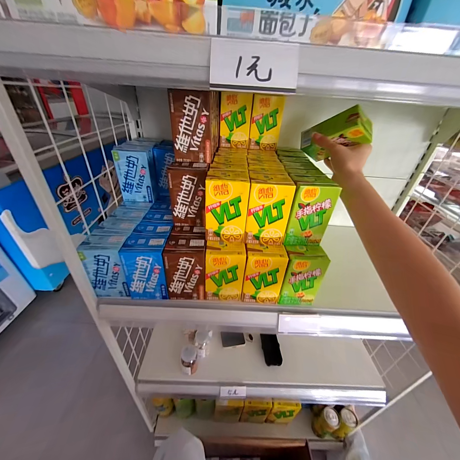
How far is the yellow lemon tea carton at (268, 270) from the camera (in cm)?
35.5
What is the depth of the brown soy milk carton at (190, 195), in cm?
36.1
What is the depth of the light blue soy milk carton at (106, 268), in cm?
34.7
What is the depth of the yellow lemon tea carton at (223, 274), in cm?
35.6
